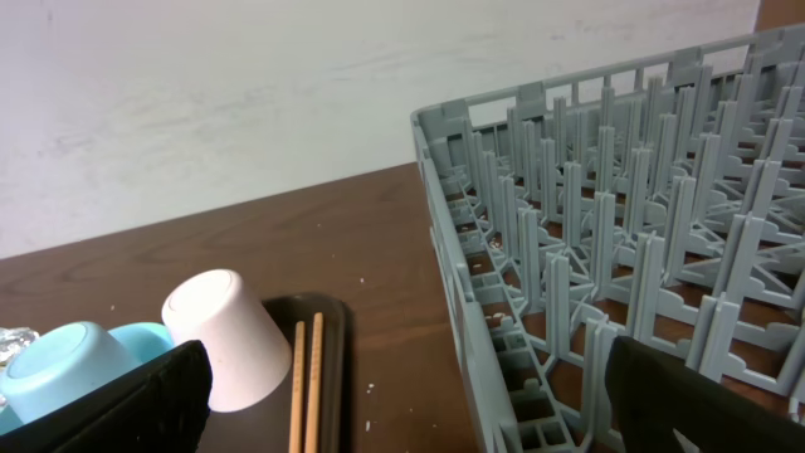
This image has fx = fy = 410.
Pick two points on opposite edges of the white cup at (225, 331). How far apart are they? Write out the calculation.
Actual size ≈ 10.2 cm
Edges: (195, 276), (262, 398)
Size in pixels = √((262 − 195)² + (398 − 276)²) = 139 px
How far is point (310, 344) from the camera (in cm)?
33.4
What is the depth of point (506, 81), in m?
0.574
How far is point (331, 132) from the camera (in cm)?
58.7
